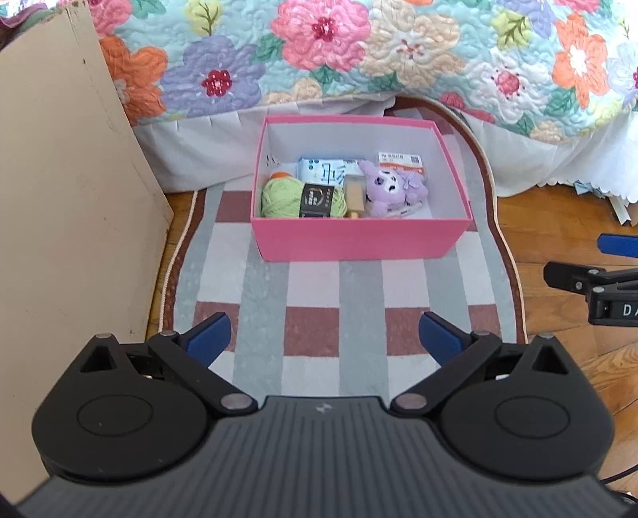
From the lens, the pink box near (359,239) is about 38.1 centimeters away.
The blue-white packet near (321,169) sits 49.0 centimeters from the camera.
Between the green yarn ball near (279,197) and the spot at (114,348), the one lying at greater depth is the green yarn ball near (279,197).
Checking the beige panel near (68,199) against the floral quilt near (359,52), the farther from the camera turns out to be the floral quilt.
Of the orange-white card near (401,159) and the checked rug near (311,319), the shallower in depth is the checked rug.
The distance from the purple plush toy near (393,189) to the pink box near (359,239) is 10.9 centimeters.
